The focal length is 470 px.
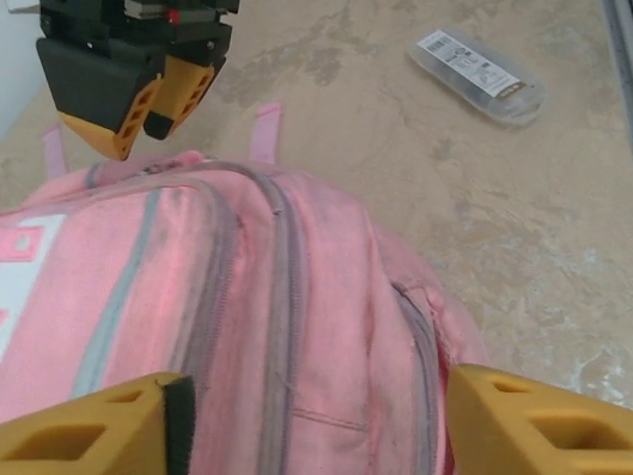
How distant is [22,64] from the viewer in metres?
0.709

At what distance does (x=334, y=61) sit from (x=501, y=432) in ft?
1.483

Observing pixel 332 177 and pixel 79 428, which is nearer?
pixel 79 428

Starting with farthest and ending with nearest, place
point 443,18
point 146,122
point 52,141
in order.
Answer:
point 52,141
point 443,18
point 146,122

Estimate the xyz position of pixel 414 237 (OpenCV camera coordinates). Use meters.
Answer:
(0.068, 0.000, 0.324)

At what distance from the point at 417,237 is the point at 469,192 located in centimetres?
5.1

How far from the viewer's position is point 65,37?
216 millimetres

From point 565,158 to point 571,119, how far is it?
0.126ft

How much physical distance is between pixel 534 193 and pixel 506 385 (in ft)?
0.867

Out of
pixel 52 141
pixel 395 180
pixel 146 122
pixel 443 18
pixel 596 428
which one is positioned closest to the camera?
pixel 596 428

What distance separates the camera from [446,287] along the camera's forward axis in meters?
0.296

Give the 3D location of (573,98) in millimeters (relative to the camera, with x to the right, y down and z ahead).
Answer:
(192, -103, 346)

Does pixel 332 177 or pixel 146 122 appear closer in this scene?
pixel 146 122

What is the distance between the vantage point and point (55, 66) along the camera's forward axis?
21.6cm

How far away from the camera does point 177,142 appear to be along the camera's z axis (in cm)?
48.0

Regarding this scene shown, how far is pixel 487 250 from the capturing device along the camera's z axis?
0.302m

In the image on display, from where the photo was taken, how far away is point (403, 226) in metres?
0.333

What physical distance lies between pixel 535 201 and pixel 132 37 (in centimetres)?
26.0

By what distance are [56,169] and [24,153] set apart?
0.090 metres

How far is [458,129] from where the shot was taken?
36.5cm

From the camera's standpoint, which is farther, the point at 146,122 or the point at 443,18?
the point at 443,18

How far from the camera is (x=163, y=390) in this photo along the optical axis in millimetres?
81

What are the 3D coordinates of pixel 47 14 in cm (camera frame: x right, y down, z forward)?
(-12.4, -10.3, 20.9)
